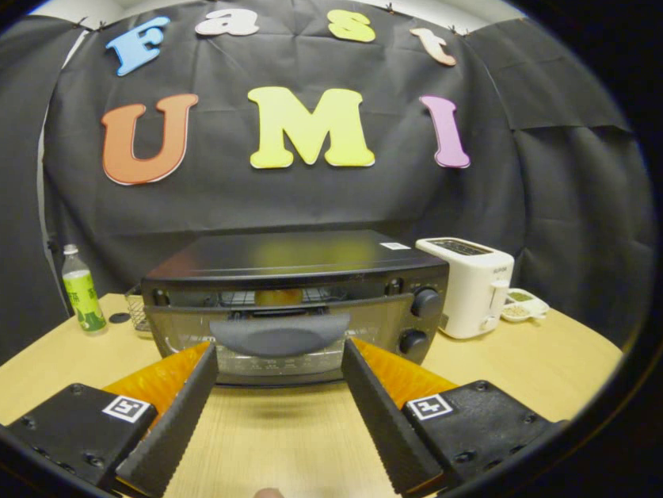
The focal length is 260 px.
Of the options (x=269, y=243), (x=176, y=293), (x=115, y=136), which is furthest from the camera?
(x=115, y=136)

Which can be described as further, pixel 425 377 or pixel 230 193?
pixel 230 193

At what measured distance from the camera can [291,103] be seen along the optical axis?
63.9 centimetres

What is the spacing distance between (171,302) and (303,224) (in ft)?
1.480

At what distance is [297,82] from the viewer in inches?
25.17

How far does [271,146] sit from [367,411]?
0.680 metres

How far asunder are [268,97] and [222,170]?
30.1cm

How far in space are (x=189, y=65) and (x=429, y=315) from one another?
95.3cm

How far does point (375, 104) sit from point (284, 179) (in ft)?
1.405

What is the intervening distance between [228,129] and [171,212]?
0.986ft

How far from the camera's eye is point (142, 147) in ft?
1.691

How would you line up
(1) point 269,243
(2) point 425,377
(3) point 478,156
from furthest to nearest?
(3) point 478,156
(1) point 269,243
(2) point 425,377

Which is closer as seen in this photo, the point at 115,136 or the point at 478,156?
the point at 115,136

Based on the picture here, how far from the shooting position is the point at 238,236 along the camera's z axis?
417 millimetres

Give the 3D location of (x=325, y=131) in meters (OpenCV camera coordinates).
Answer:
(-0.004, -0.377, 0.660)

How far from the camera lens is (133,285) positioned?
0.548 metres

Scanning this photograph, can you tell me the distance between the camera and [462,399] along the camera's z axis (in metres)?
0.071

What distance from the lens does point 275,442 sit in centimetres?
19.5

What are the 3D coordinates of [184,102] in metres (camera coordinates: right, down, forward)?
(-0.395, -0.493, 0.542)

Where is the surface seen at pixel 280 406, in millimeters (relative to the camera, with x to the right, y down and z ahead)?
(-51, 219, 256)

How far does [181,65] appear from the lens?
513mm

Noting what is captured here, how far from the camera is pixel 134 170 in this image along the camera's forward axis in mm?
513

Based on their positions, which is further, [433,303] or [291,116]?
[291,116]
